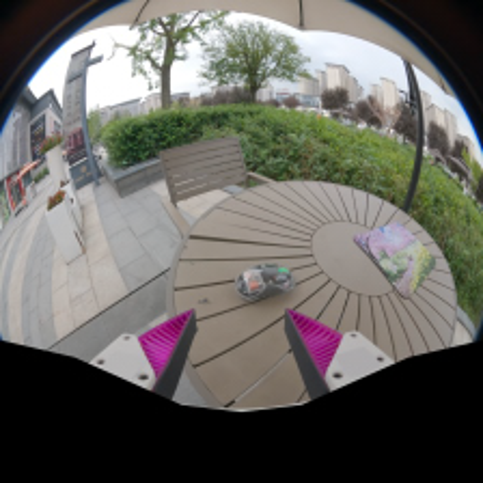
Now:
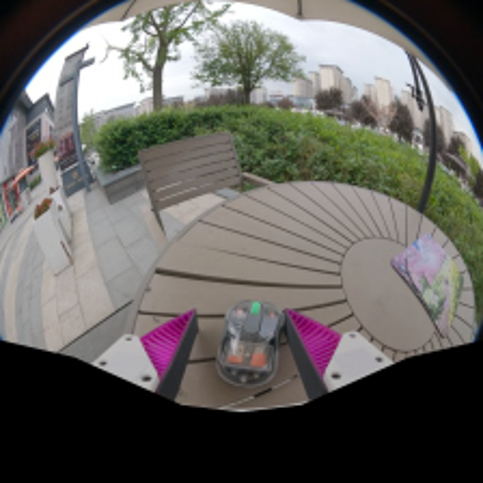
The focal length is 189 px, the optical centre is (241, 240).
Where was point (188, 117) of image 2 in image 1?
[196, 115]
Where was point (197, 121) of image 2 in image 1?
[205, 120]
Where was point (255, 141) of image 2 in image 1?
[260, 141]
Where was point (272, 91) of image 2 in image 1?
[279, 89]
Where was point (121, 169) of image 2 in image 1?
[131, 164]
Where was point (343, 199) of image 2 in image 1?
[325, 194]
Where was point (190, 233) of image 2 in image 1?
[211, 215]
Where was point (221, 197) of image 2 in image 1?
[227, 192]
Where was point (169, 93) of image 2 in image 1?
[175, 89]
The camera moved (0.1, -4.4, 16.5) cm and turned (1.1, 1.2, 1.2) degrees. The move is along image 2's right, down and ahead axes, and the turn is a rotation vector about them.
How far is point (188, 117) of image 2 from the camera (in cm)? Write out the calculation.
Same point in image 1: (196, 115)
Lens distortion: too large to triangulate
Depth ≈ 285.0 cm
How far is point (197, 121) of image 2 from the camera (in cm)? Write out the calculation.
Same point in image 1: (205, 120)
Lens distortion: too large to triangulate
Depth ≈ 299.2 cm
